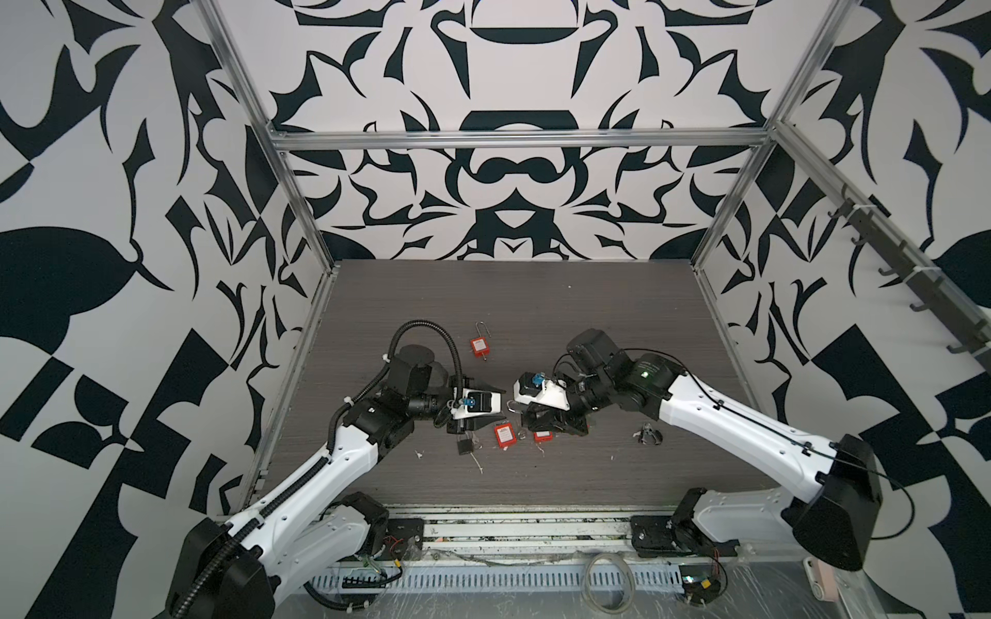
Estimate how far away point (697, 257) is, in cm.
126.5
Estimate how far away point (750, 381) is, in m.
1.04
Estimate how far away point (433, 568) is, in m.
0.72
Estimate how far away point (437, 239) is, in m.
1.23
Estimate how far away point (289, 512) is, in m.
0.45
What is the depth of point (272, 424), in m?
0.96
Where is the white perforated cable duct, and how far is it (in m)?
(613, 576), 0.720 m
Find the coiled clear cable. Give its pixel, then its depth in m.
(585, 578), 0.706 m
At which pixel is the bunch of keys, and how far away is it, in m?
(646, 431), 0.885 m
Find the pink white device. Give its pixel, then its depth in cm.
(822, 575), 68.8 cm
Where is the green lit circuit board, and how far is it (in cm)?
(700, 582), 71.7 cm
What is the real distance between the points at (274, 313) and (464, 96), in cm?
71.6
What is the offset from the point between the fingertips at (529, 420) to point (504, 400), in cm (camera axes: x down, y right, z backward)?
-6.4, -5.0, 10.3
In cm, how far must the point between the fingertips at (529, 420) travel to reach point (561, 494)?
21.1
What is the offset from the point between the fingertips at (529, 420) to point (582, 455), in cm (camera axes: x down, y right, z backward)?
11.8, 12.8, -13.4
